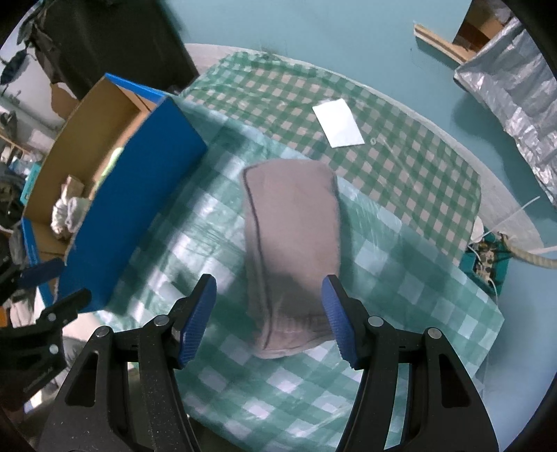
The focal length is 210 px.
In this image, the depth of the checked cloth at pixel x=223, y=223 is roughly 247 mm.
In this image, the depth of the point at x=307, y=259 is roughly 177 mm.
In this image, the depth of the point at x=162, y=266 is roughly 245 mm.
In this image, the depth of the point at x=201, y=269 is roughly 239 mm.
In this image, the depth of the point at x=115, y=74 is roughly 564 mm.
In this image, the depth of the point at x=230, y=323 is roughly 224 mm.
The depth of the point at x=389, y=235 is 221 mm.
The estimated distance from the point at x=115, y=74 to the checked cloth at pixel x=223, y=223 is 938 mm.
